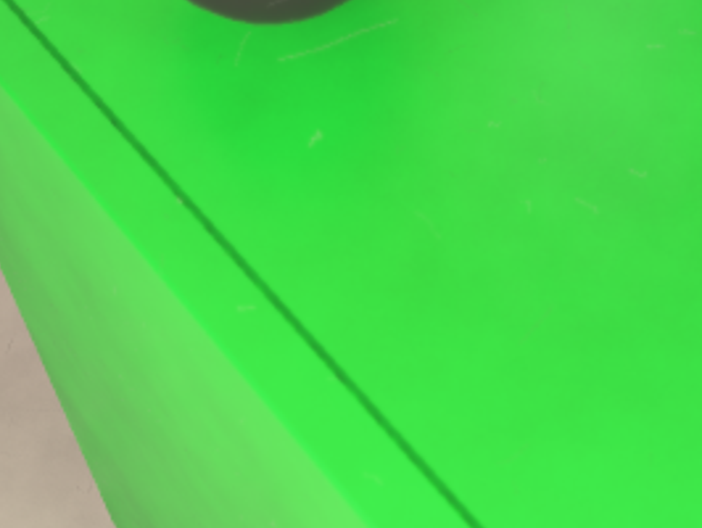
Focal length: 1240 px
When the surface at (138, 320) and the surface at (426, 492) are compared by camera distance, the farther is the surface at (138, 320).
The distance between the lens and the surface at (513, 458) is 0.212m.
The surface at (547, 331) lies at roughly 0.226m from the camera.
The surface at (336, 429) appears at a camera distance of 0.215m.
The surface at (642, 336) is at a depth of 0.225m.
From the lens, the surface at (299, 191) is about 0.246m away.
